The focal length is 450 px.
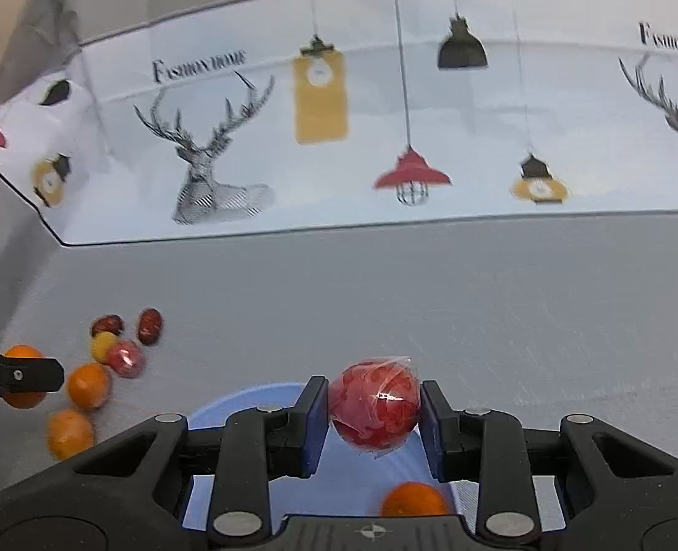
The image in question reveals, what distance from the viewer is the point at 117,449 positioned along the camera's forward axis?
0.255ft

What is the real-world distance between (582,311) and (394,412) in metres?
0.273

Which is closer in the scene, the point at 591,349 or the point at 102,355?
the point at 591,349

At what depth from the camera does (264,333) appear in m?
0.372

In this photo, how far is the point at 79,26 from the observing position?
19.67 inches

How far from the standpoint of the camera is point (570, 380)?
28.8 centimetres

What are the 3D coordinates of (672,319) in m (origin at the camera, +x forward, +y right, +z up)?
(0.304, 0.269, -0.035)

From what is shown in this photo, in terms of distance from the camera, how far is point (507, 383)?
11.76 inches

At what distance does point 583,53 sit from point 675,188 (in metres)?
0.192

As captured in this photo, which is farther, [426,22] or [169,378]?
[426,22]

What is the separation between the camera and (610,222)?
402mm

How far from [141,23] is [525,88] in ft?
1.606

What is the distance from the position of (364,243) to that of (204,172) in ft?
0.780

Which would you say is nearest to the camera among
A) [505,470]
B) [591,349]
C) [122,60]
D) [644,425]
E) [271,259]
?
[505,470]

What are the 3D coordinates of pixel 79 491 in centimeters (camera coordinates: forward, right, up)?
(6.0, -4.2, -3.4)

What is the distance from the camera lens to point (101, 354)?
35.9 centimetres

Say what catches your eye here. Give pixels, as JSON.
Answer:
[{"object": "plate", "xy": [327, 480]}, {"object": "film-wrapped red fruit", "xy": [375, 412]}]

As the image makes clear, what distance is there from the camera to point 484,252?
1.315ft
